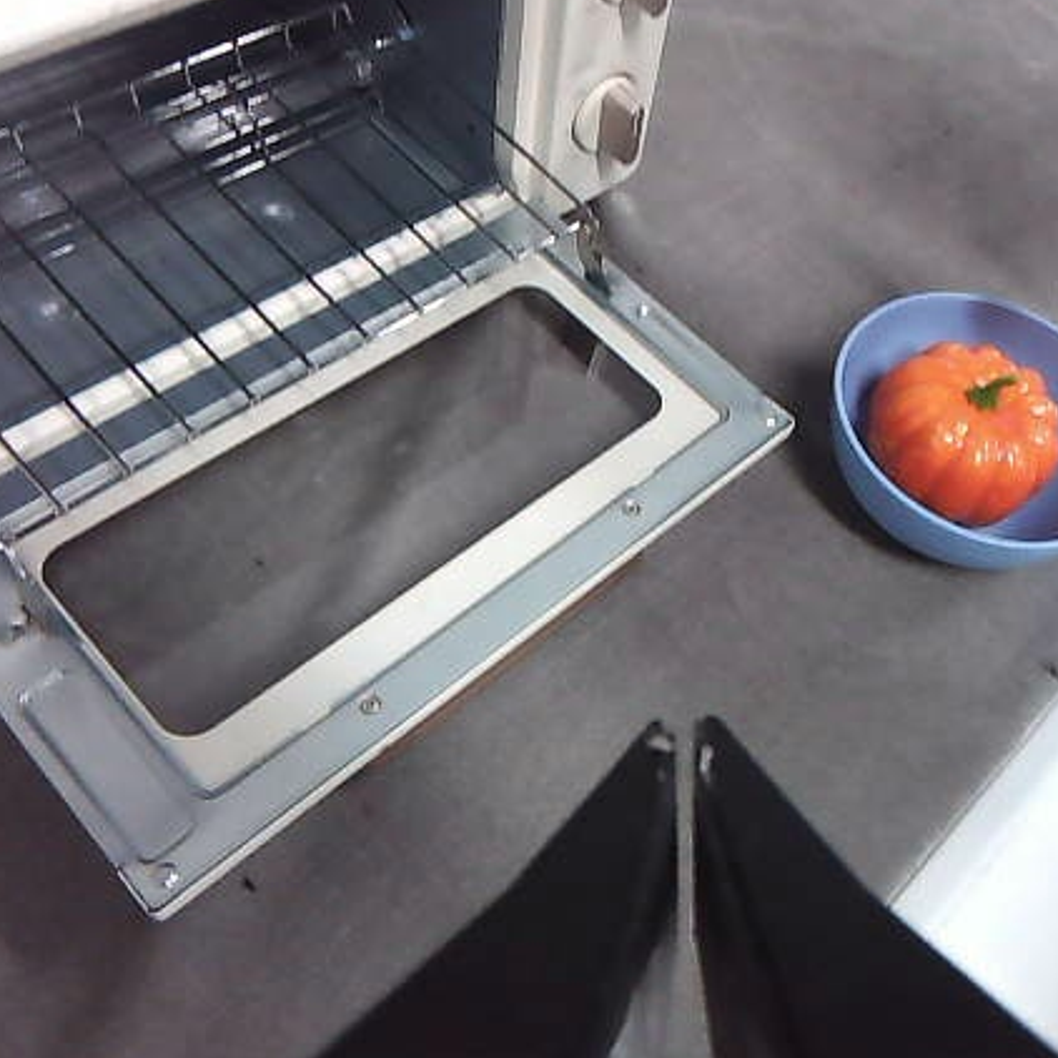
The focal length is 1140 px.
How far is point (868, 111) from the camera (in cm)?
67.4
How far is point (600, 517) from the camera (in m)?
0.43
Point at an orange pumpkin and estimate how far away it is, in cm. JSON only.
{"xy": [963, 424], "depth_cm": 47.4}
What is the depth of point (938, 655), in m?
0.48
